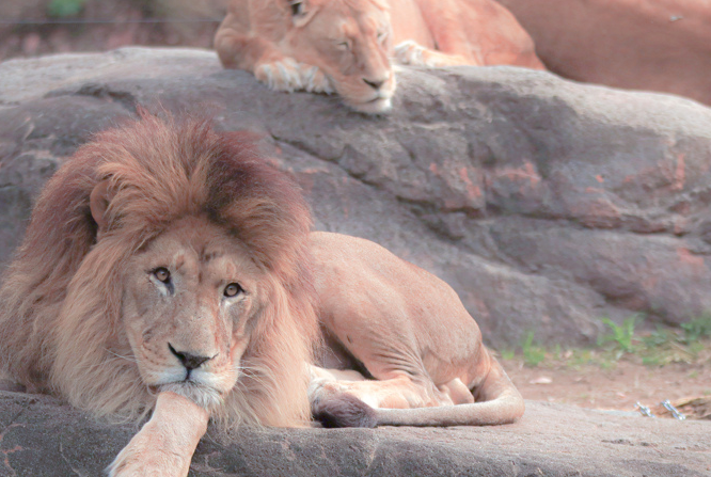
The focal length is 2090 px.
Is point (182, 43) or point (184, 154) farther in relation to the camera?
point (182, 43)

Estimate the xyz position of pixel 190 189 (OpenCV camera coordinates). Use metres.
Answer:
(-0.44, -0.13, 5.62)

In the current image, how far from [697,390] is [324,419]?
16.0ft

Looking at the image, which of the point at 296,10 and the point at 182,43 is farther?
the point at 182,43

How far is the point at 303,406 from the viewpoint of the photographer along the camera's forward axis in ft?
19.4

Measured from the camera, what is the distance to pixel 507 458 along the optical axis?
5.48 meters

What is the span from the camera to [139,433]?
16.3 feet

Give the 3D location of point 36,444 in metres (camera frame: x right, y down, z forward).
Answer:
(-0.78, 0.50, 5.13)

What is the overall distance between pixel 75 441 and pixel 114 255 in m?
0.59

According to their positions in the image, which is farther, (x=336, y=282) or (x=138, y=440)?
(x=336, y=282)

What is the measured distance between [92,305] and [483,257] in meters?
6.67

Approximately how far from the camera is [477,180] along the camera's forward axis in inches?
480

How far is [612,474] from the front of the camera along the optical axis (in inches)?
215

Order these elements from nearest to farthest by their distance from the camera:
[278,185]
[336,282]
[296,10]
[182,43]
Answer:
1. [278,185]
2. [336,282]
3. [296,10]
4. [182,43]

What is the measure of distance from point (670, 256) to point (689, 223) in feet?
0.92

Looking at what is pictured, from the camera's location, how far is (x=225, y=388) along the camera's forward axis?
211 inches

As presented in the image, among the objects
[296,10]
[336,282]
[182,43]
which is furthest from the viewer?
[182,43]

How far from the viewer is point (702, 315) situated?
40.0 ft

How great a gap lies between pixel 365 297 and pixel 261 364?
1475 mm

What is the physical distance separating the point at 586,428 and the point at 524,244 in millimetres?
5042

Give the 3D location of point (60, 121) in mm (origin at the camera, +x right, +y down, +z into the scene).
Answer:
(-1563, -622, 11104)

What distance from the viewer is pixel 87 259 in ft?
18.7

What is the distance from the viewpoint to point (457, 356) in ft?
25.1
